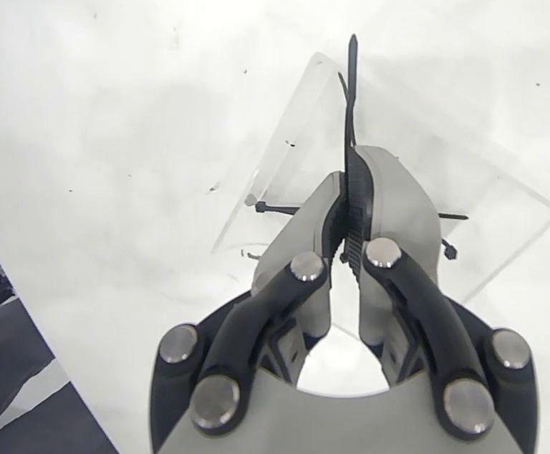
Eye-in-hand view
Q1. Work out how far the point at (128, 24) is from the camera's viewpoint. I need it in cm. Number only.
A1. 15.1

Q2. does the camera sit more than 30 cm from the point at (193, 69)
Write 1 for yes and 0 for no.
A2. 0

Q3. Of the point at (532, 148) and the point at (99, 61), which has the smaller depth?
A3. point at (532, 148)

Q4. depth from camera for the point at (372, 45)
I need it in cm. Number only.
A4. 12.1

